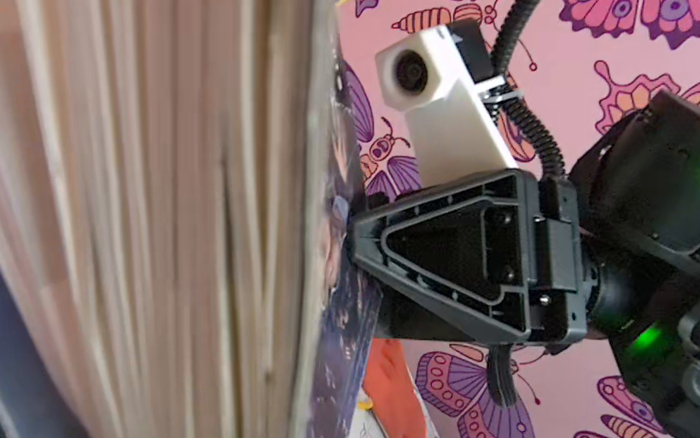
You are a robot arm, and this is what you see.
est. distance the spot at pixel [287, 162] to the spot at pixel [291, 399] (mm): 26
the spot at pixel [287, 162] depth value (mm): 68
further back: the spot at pixel [384, 298] or the spot at pixel [246, 213]: spot at pixel [384, 298]
the spot at pixel [291, 399] camera depth (mm): 70
measured distance the spot at pixel [55, 270] to the spot at pixel [246, 213] (mm): 28
